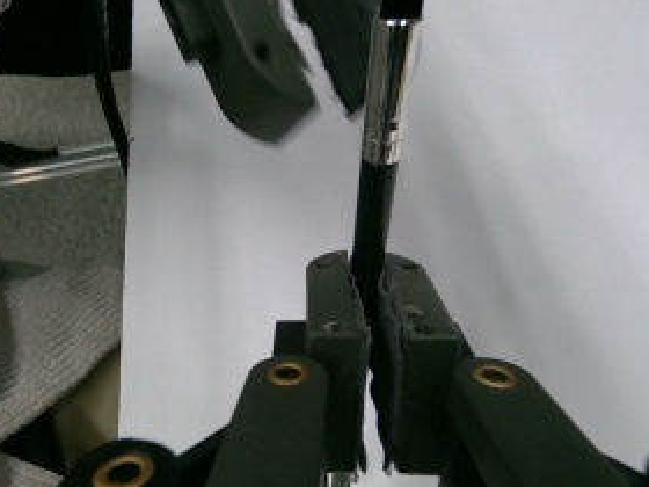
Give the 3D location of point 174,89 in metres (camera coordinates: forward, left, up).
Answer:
(0.297, 0.089, 0.091)

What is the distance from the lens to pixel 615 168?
0.773 feet

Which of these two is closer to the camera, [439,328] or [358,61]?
[439,328]

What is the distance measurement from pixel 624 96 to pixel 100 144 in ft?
4.000

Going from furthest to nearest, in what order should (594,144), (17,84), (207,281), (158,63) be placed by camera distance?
(17,84) → (158,63) → (594,144) → (207,281)

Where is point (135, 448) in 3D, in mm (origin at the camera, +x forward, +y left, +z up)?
(59, 23, -25)

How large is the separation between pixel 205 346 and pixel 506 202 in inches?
5.77

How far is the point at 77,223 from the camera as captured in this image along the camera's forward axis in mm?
1100

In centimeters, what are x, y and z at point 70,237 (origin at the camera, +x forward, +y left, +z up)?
(107.9, 55.3, 1.2)

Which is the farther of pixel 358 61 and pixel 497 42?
pixel 497 42

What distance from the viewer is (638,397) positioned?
0.178 m

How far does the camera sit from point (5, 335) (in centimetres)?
30.5

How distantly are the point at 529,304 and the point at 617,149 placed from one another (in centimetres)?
9.8

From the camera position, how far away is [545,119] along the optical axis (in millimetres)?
257

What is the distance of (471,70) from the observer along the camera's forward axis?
0.283 meters

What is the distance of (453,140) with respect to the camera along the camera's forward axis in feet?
0.836

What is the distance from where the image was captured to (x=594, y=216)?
0.222 meters

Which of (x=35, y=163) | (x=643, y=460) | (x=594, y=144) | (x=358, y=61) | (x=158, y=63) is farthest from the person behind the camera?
(x=35, y=163)

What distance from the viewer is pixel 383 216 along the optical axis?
3.56 inches

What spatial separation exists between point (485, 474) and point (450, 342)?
0.067 feet

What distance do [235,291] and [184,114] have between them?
121mm

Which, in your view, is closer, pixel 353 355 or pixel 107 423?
pixel 353 355

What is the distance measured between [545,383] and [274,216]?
0.133 meters
